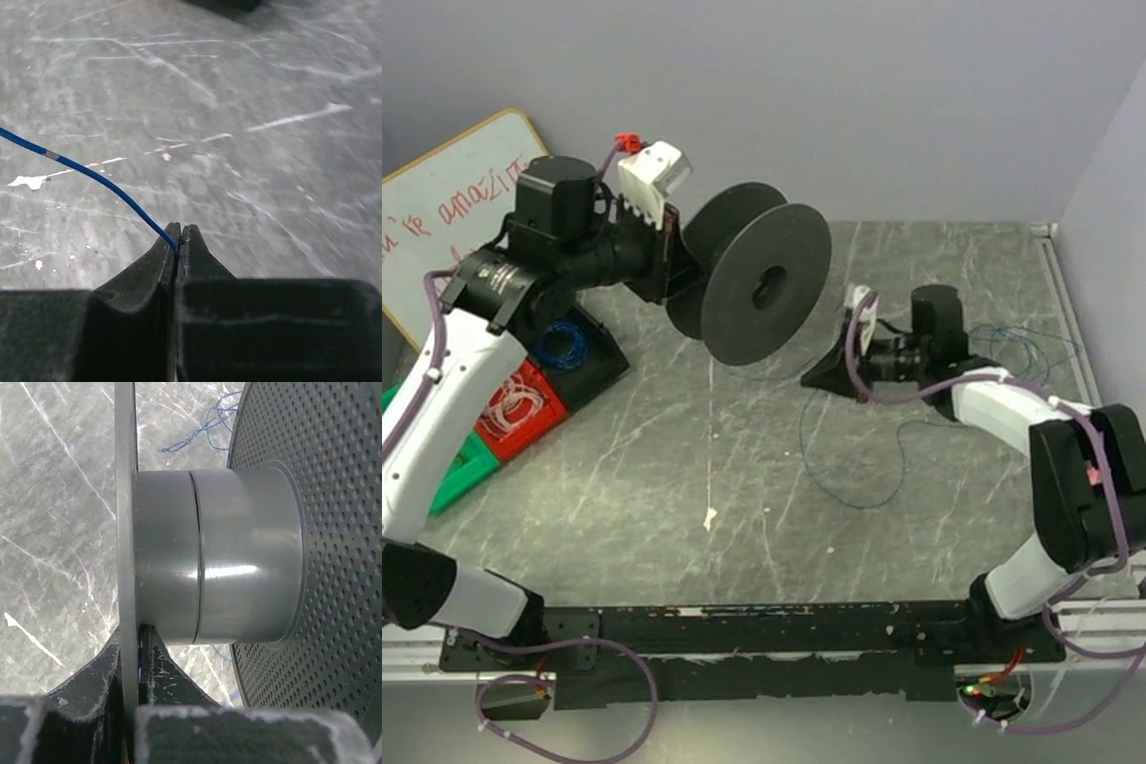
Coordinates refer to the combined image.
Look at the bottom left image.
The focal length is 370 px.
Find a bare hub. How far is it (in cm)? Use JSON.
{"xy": [220, 552], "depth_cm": 13.4}
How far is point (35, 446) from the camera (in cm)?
54.8
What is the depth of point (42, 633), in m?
0.47
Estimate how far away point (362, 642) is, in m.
0.10
